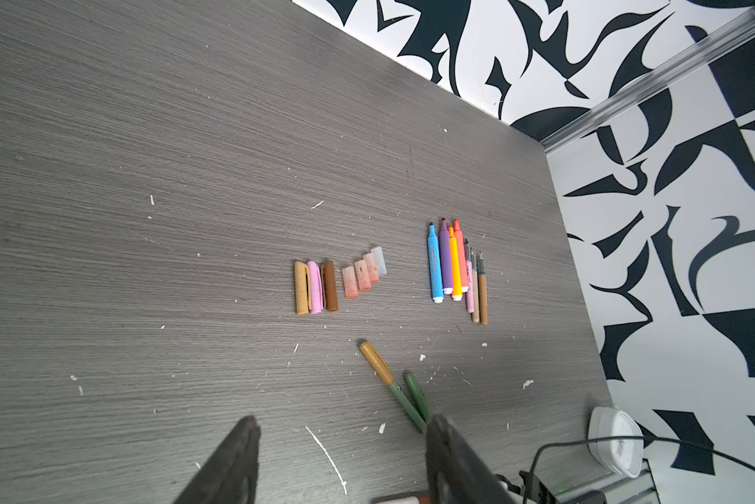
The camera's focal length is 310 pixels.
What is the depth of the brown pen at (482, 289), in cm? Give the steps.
Physical size: about 12.6 cm
Opposite edges: (480, 251), (484, 325)
Apparent size = sqrt((484 - 480)^2 + (325 - 251)^2) = 74 px
Distance = focal length * physical size / apparent size = 310 * 12.6 / 74 = 52.8 cm
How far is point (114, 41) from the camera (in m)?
0.334
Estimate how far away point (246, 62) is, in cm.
41.6
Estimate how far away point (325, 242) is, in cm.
39.5
